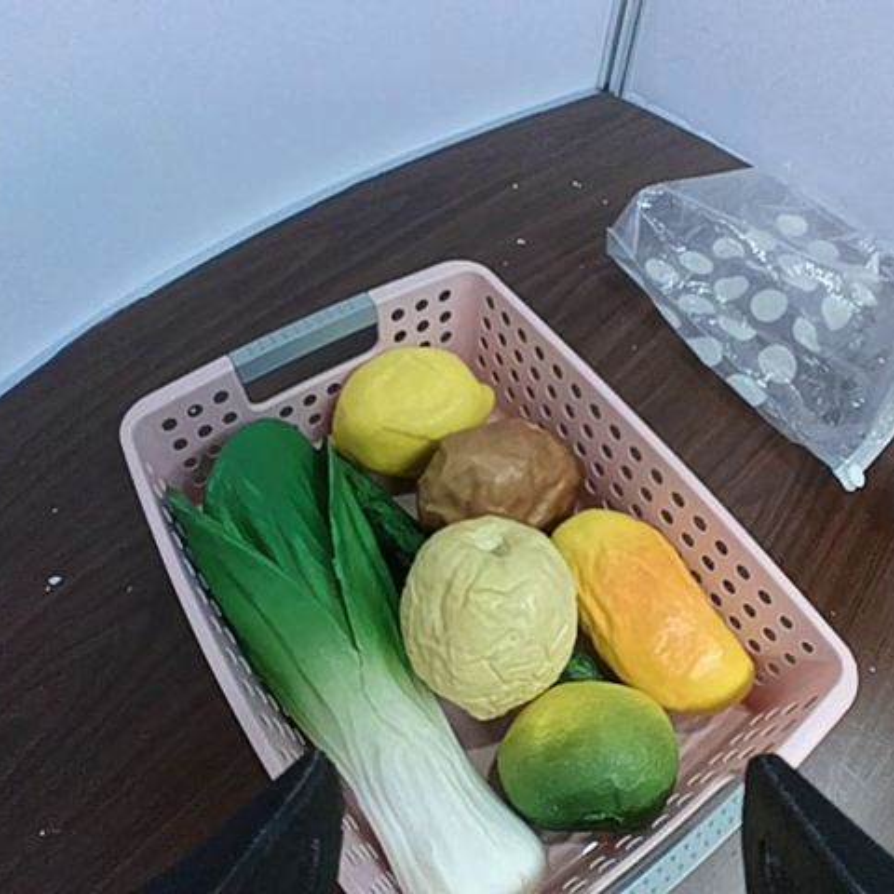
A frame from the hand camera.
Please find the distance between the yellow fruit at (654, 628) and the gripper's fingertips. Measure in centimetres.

approximately 17.9 cm

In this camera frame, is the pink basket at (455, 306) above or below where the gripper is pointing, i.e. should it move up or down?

up

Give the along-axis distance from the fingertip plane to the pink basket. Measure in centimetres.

approximately 28.7 cm

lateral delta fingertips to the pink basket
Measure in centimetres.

4.9 cm to the left

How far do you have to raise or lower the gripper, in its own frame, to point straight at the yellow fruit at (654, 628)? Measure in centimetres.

8.6 cm down

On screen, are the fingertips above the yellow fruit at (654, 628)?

no

